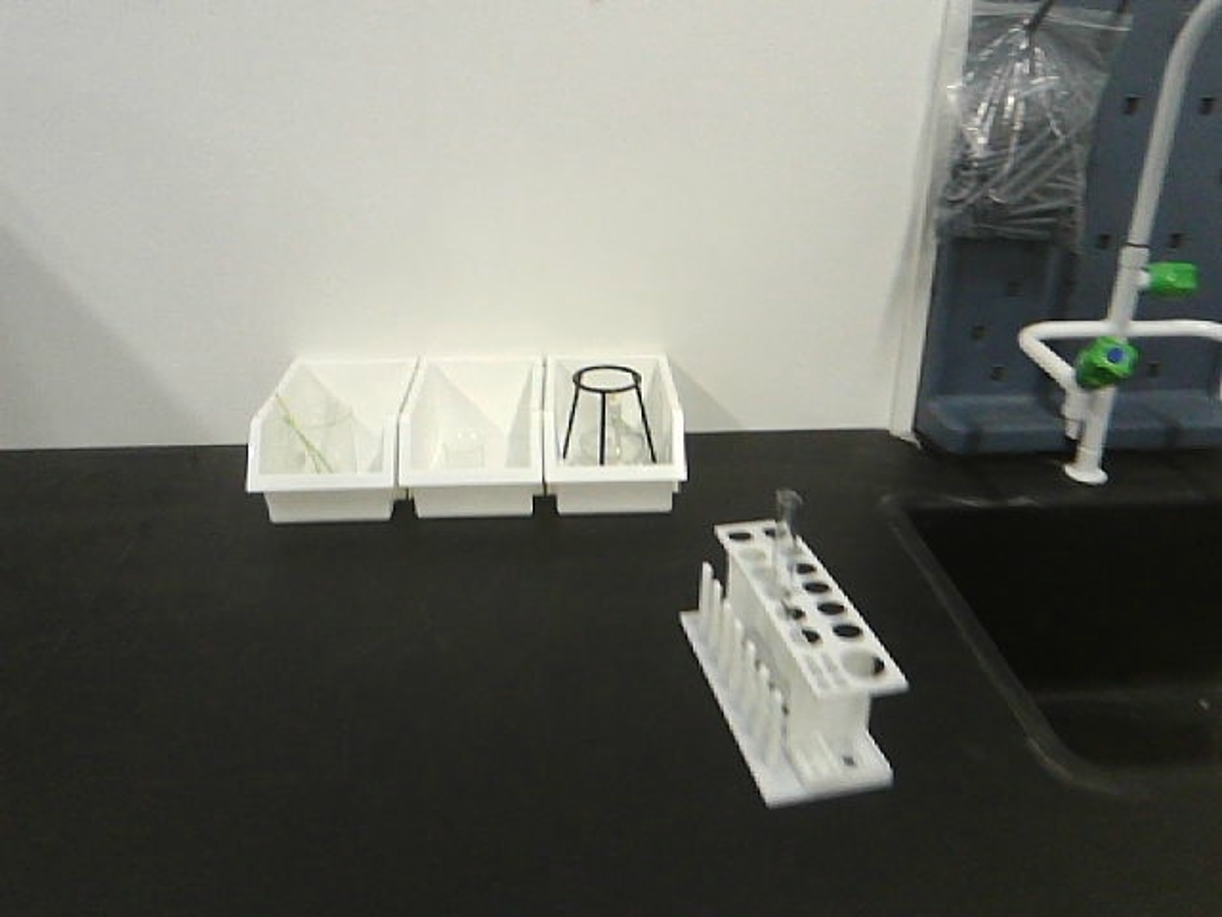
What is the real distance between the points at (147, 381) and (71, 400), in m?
0.098
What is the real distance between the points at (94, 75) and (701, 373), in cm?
76.1
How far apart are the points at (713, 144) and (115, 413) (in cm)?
80.5
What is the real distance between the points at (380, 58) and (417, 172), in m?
0.125
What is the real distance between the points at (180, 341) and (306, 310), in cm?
16.4
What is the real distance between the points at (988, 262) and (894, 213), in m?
0.128
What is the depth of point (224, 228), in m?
1.117
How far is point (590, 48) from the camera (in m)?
1.051
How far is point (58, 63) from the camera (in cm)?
102.0
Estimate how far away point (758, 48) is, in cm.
106.3
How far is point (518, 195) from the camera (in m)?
1.112
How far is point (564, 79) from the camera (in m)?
1.061
